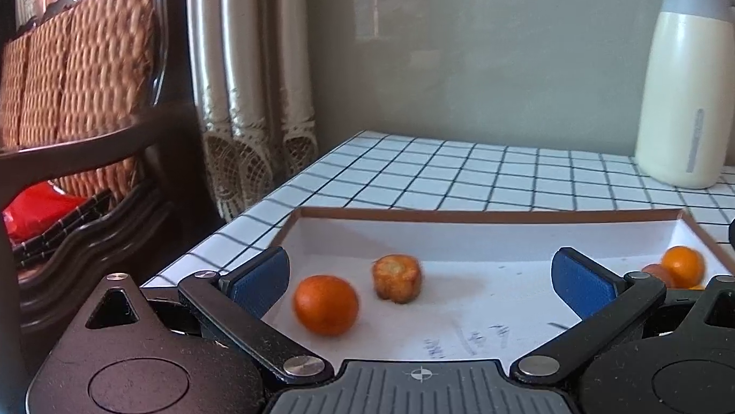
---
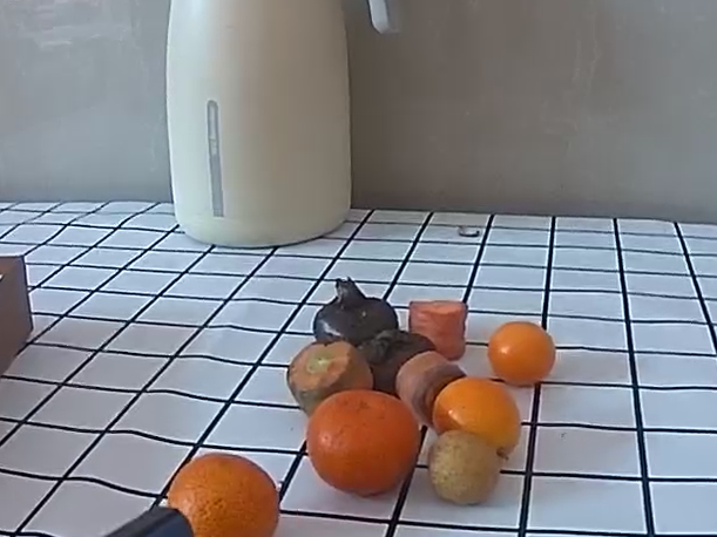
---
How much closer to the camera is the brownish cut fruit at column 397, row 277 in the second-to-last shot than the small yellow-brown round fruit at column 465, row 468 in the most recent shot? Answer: 5.5 cm
